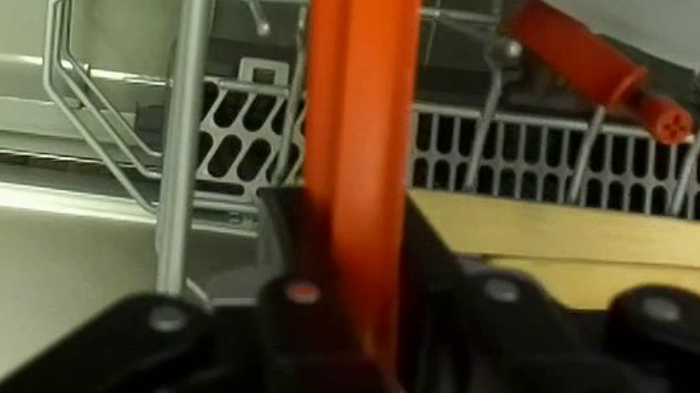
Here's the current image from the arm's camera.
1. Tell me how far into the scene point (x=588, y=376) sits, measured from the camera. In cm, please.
~10.7 cm
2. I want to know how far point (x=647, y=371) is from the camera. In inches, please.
~4.9 in
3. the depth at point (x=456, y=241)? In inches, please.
~15.0 in
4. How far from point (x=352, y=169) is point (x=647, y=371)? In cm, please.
~4.6 cm
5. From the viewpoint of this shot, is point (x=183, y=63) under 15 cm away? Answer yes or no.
no
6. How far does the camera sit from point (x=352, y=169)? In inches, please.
~5.6 in
